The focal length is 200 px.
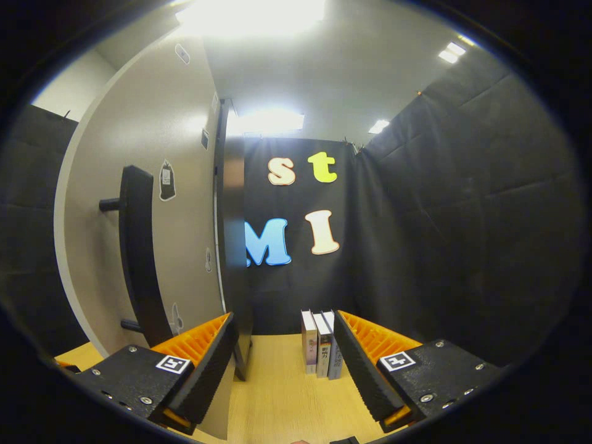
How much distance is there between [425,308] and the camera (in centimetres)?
62.5

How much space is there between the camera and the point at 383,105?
84.34 inches

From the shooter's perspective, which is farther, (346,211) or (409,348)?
(346,211)

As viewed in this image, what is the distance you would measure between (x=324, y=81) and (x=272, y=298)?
2.527 metres

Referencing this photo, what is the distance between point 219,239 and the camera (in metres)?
0.381

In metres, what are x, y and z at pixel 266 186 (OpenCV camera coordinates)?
(-0.185, -0.253, 1.211)

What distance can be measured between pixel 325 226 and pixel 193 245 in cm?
96.7

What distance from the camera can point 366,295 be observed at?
0.978 meters

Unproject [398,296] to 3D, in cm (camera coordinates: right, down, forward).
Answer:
(51.5, 41.6, 82.8)

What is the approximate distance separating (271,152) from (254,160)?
0.467ft

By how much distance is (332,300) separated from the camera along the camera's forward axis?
1.054 m

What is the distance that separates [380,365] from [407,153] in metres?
0.958

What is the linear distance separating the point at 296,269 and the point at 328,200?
1.737 ft

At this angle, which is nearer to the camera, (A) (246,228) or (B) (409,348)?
(B) (409,348)

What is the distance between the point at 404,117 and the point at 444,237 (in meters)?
0.647

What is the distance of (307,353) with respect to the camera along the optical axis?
45.0 cm

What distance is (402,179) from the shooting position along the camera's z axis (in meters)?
0.830

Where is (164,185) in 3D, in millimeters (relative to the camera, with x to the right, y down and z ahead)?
(-155, -51, 193)

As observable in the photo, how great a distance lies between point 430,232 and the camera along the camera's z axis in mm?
664

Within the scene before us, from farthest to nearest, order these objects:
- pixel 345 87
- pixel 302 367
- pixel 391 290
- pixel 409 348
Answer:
pixel 345 87 > pixel 391 290 > pixel 302 367 > pixel 409 348

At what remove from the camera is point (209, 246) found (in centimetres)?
35.0

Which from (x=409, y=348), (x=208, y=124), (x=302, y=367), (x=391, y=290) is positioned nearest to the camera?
(x=409, y=348)
